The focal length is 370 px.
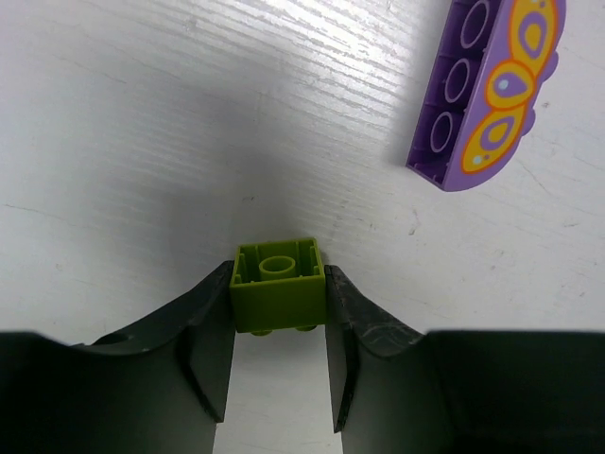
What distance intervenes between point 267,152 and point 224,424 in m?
0.137

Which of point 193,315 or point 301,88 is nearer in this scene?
point 193,315

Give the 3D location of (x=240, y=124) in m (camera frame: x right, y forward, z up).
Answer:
(-0.019, 0.130, 0.037)

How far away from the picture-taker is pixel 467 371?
33 mm

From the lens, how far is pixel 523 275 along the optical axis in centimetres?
16.5

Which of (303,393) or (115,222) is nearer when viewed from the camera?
(115,222)

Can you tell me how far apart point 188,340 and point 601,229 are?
6.93 inches

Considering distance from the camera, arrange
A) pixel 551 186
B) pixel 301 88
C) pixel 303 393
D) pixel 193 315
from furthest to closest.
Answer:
pixel 303 393
pixel 551 186
pixel 301 88
pixel 193 315

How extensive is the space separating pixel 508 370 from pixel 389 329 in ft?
0.166

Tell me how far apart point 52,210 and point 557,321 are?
22.6 centimetres

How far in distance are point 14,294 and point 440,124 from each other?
175mm

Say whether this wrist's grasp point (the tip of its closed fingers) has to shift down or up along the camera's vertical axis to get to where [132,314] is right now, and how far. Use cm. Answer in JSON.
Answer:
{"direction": "down", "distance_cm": 1.9}

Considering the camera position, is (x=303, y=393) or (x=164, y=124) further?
(x=303, y=393)

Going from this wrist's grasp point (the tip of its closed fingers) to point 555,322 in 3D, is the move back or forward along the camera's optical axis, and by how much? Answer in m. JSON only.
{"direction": "forward", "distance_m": 0.027}

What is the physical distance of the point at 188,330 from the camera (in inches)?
3.19

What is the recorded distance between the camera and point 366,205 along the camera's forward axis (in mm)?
146

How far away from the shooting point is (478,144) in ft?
0.353

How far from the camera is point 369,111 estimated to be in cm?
13.2

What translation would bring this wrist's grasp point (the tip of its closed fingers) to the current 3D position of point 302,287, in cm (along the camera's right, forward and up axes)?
(0.8, -2.3, -0.2)

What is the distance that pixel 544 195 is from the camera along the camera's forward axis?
0.493 ft

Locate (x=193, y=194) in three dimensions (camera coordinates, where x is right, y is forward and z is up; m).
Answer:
(-0.038, 0.139, 0.014)

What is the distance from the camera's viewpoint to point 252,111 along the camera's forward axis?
0.129 metres

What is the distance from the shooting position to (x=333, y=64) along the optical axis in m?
0.125

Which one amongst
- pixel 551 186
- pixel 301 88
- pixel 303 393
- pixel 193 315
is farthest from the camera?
pixel 303 393

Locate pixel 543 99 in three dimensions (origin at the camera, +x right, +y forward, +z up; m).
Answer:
(0.091, 0.135, 0.048)

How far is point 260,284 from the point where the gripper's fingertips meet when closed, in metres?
0.025

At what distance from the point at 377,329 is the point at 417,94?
0.090 metres
